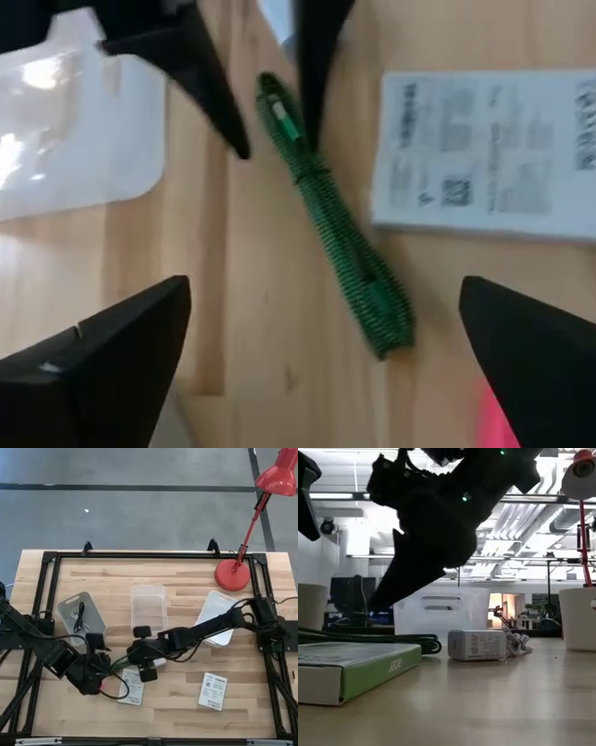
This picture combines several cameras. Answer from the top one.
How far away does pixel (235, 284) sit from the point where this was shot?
Pixel (235, 284) sits about 23.3 cm away.
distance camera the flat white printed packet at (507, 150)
It's about 19.4 cm away.
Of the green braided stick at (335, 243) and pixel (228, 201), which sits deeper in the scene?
Pixel (228, 201) is the more distant one.
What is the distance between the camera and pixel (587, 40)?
Close to 20.9 cm.
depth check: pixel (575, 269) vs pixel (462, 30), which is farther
That's pixel (462, 30).
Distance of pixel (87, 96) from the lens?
Roughly 29.0 cm.
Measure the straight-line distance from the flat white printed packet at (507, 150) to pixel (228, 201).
Roughly 15.4 cm.
